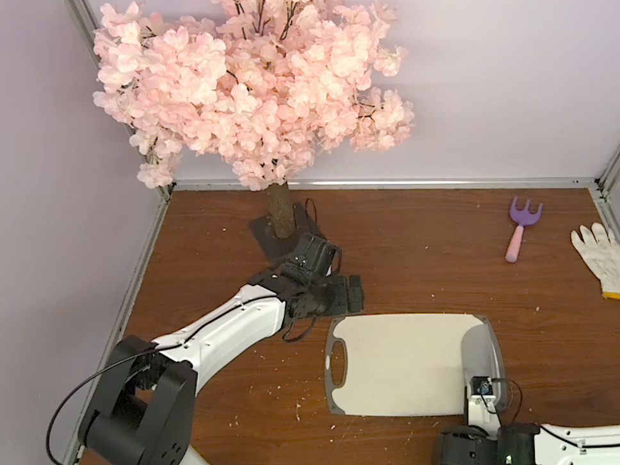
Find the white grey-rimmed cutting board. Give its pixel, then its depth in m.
(401, 366), 0.918 m
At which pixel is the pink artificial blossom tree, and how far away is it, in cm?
(259, 81), 73.6 cm
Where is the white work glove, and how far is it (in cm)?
(616, 270), 105.3 cm
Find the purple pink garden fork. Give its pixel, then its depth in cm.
(526, 216), 115.1 cm
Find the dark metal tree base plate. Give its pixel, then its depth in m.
(277, 248), 1.106 m
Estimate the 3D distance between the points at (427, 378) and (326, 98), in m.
0.551
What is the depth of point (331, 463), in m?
0.808
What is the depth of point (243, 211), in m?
1.183
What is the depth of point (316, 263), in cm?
71.7
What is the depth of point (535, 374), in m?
0.909
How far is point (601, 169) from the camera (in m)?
1.250
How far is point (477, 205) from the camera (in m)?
1.193
